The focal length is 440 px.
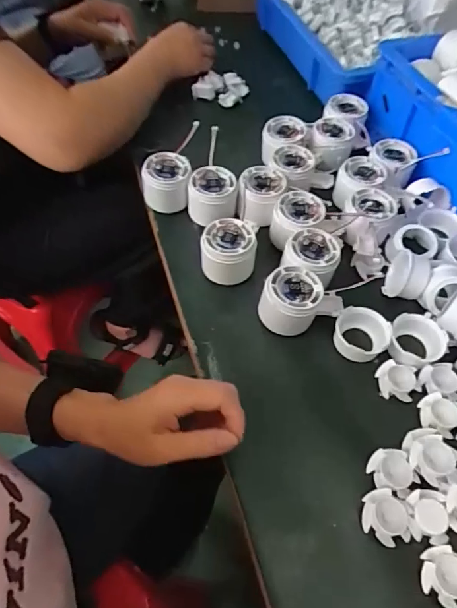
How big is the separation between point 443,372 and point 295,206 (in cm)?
23.4

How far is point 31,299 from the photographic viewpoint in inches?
30.04

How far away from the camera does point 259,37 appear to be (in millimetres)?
808

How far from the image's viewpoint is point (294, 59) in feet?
2.299

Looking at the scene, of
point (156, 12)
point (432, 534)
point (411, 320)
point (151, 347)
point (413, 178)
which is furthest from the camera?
point (151, 347)

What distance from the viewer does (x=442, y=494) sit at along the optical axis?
0.364 m

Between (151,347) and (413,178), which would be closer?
(413,178)

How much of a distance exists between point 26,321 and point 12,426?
54.0 centimetres

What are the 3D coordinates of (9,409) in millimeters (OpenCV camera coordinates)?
(-185, 90, 372)

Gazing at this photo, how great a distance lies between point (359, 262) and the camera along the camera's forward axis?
0.508 m

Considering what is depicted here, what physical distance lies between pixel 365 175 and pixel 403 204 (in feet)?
0.188

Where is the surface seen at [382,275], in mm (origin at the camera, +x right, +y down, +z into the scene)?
(177, -33, 504)

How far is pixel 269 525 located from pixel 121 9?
0.730m

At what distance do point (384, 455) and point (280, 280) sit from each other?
0.182 metres

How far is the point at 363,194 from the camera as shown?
51.2 centimetres

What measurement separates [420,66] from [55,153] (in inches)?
19.15

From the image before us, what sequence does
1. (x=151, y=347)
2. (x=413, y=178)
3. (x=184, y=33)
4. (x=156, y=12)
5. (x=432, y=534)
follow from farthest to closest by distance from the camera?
(x=151, y=347), (x=156, y=12), (x=184, y=33), (x=413, y=178), (x=432, y=534)

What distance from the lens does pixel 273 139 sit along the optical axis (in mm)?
567

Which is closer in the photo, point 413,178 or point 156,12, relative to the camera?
point 413,178

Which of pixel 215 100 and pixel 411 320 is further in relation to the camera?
pixel 215 100

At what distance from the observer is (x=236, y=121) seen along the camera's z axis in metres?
0.695

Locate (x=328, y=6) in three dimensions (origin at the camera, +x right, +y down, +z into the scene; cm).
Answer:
(15.8, -46.9, 69.2)

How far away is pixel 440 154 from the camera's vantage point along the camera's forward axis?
51.8cm
